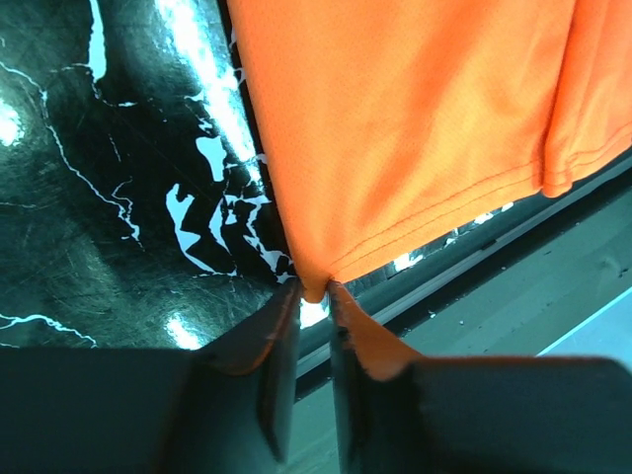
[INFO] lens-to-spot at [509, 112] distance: 0.152 m.
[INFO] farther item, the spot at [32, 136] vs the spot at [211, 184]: The spot at [211, 184].
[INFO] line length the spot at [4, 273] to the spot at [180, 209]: 0.048 m.
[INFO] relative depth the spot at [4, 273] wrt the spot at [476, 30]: -0.023 m.
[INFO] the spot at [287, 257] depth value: 0.144 m.
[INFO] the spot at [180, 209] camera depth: 0.116 m.
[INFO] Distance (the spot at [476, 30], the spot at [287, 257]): 0.101 m.
